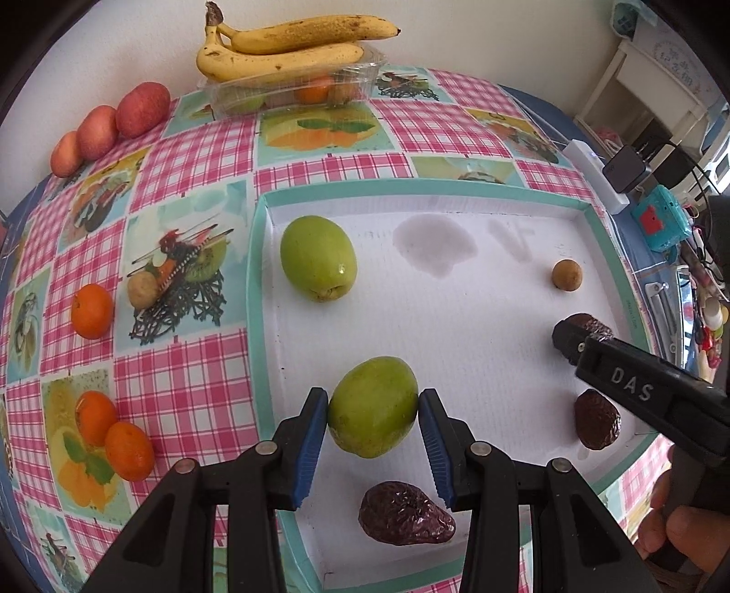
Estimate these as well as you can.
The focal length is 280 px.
Would it be false to say the smooth green fruit near <318, 254> is to the right of the small brown fruit near <566, 273> from the camera's view?
=> yes
Mirror the photo across its vertical centre line. From the small brown fruit near <566, 273>, which way is the smooth green fruit near <318, 254> now, left or right?
=> right
